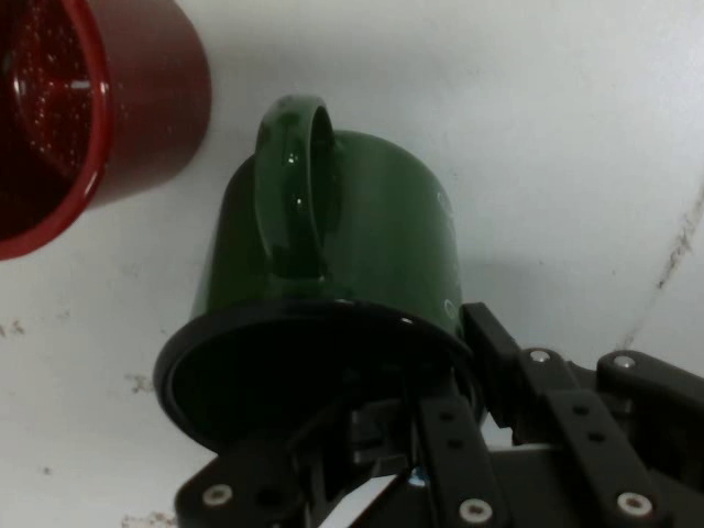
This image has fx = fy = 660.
Which has more distance from the camera: the point at column 584, row 94 or the point at column 240, row 483? Answer in a sentence.
Out of the point at column 240, row 483 and the point at column 584, row 94, the one further from the camera is the point at column 584, row 94.
Which of these is closer to the viewer: the green mug seen at column 363, row 243 or the point at column 134, row 127? Answer in a sentence. If something is missing from the image, reply "unknown".
Of the green mug seen at column 363, row 243 and the point at column 134, row 127, the lower depth value goes to the green mug seen at column 363, row 243.
Where along the depth axis is the red mug, counting from the camera? No need to be exact. Answer in a sentence. If something is missing from the image, reply "unknown".
The z-distance from the camera to the red mug is 7 inches.
What depth does the camera see the point at column 112, row 234 at? No need to be exact. Answer in a sentence.
In this image, the depth of the point at column 112, row 234 is roughly 11 inches.
